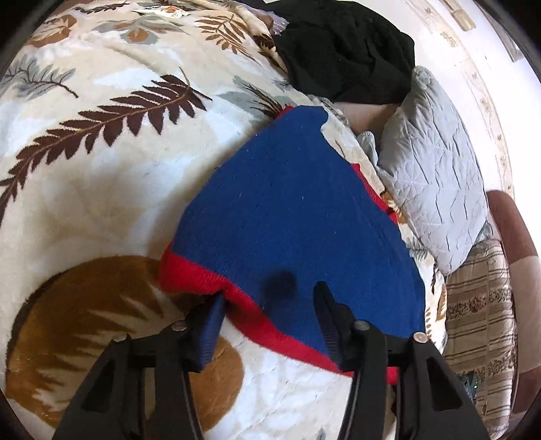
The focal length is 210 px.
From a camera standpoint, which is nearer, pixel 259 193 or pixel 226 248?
pixel 226 248

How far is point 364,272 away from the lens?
0.624ft

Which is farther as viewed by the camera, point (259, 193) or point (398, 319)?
point (398, 319)

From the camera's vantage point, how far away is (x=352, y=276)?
0.575 ft

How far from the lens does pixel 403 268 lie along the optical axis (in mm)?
265

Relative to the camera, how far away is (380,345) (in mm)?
62

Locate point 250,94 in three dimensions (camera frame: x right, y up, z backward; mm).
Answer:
(-23, 167, -209)

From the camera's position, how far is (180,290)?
0.303 ft

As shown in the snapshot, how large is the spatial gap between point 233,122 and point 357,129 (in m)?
0.39

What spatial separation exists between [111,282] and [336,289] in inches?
6.13

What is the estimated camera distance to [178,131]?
0.435 feet

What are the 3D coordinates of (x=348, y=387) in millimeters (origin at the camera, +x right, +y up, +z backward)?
(81, -158, -159)

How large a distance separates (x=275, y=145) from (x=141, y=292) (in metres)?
0.14

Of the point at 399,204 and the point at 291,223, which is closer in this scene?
the point at 291,223

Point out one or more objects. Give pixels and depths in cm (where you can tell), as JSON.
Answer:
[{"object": "grey quilted pillow", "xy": [436, 176], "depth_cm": 34.1}, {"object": "black garment", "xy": [345, 51]}, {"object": "red hem", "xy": [203, 278], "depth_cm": 9.2}, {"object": "leaf-patterned blanket", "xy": [101, 176], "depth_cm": 8.9}]

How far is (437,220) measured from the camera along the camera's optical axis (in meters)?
0.38

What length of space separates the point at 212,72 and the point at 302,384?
32.5 cm

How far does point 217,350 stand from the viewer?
0.10m
